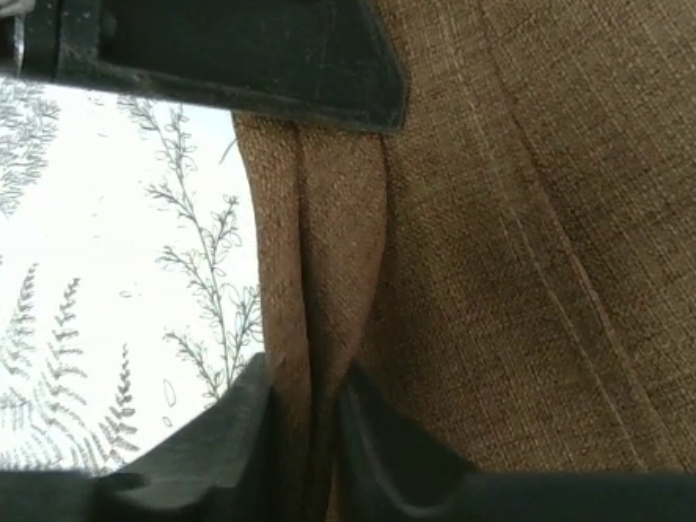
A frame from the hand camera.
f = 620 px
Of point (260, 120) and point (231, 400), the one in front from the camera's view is point (231, 400).
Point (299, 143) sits 137 millimetres from the camera.
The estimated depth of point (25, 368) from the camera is 211 millimetres.
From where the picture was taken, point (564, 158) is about 127 millimetres away.
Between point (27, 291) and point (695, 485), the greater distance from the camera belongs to point (27, 291).
